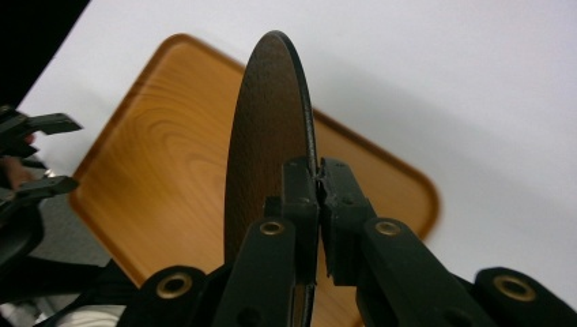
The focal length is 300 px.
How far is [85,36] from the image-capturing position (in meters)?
0.434

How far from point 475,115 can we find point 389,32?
0.382ft

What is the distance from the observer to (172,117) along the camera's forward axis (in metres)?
0.358

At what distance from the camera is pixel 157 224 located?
338 millimetres

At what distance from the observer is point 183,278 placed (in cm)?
6.0

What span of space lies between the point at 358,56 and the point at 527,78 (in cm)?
14.8

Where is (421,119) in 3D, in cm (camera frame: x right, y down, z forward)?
(12.4, -4.1, 27.4)

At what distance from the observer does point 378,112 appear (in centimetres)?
28.7

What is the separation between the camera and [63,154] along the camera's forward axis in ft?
1.329

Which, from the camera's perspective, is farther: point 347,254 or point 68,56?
point 68,56

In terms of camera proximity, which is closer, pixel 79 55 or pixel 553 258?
pixel 553 258

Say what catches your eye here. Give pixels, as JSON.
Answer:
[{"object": "plate", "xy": [267, 135]}]

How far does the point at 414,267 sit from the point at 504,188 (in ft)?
0.793

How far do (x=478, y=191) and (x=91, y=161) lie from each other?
1.439ft

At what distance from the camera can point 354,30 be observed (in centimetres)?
31.0

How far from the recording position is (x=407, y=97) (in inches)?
11.09

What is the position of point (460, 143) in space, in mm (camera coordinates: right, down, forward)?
(153, -17, 261)

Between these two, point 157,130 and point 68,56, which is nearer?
point 157,130
